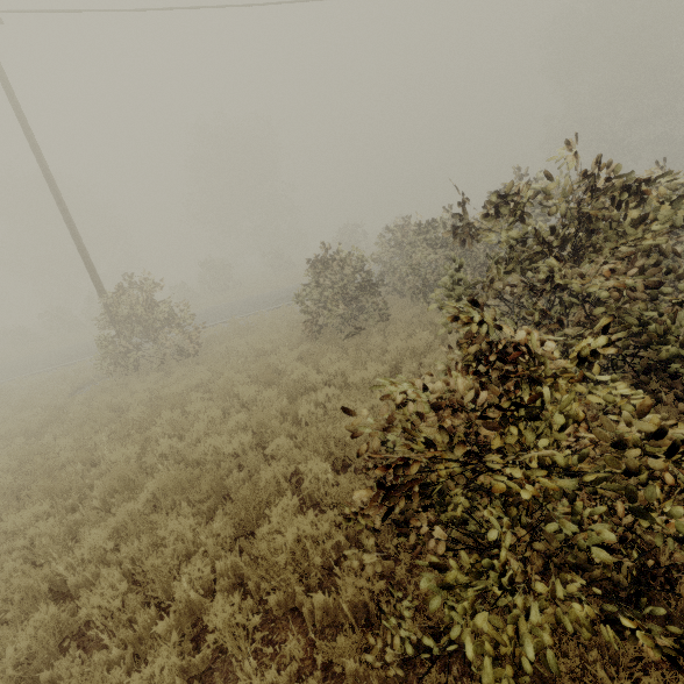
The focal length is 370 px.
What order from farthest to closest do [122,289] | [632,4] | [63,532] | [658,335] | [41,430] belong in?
[632,4] → [122,289] → [41,430] → [63,532] → [658,335]

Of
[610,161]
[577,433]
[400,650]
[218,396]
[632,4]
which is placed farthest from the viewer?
[632,4]

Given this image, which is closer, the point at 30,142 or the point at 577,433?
the point at 577,433

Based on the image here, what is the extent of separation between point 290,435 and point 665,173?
6.52 m

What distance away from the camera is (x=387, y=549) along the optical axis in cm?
431

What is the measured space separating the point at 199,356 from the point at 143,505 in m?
8.30

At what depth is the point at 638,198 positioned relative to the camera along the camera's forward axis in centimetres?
390

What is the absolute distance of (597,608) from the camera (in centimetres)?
274

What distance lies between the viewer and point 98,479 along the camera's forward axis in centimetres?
712

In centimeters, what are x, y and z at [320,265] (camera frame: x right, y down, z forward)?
(-62, -225, 1095)

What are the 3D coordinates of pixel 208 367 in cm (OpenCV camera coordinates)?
(-437, 82, 1233)

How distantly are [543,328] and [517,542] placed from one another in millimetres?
2672

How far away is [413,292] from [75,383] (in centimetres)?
1406

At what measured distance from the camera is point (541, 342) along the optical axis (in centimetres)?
257

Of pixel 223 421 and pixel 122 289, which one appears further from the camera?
pixel 122 289

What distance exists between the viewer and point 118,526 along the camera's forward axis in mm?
5782

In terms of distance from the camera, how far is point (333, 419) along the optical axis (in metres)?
7.33

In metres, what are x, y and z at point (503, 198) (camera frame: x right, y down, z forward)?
(1.99, -1.78, 4.55)

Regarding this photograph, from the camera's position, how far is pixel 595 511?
1895 mm

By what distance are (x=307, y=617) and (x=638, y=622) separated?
118 inches

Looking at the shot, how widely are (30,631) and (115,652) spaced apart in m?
0.98

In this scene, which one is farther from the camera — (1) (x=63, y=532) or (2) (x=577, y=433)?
(1) (x=63, y=532)
